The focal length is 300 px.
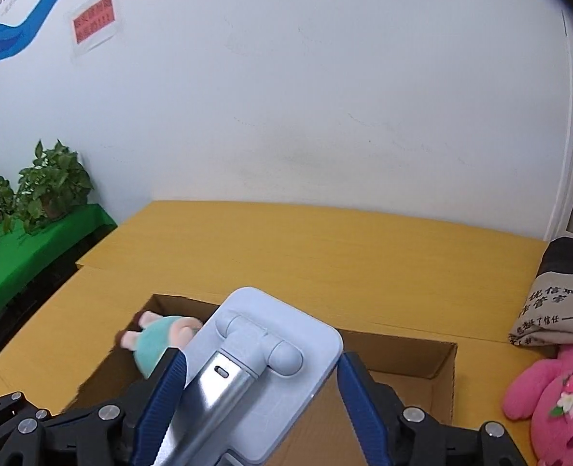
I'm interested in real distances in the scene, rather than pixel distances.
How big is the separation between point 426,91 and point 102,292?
88.3 cm

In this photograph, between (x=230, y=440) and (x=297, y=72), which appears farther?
(x=297, y=72)

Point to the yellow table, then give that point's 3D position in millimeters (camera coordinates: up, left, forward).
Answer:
(307, 240), at (-17, -48, 676)

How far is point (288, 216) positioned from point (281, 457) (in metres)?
0.596

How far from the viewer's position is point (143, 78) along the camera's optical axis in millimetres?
776

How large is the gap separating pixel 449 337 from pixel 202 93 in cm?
83.3

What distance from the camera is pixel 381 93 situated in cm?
63.6

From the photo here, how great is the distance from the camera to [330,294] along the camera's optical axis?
0.513 meters

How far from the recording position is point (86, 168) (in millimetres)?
1051

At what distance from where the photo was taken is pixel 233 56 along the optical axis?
685 millimetres

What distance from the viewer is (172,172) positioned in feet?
3.096

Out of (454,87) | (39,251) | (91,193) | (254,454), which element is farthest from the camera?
(91,193)

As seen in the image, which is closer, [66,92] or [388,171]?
[388,171]

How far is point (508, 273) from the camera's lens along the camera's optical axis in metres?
0.513

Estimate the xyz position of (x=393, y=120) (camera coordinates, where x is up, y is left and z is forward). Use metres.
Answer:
(0.280, -0.262, 0.660)

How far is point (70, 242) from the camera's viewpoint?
101.0cm

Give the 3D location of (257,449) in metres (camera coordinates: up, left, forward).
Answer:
(-0.080, 0.009, 0.089)

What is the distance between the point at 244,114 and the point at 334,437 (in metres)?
0.763

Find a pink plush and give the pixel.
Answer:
(568, 412)
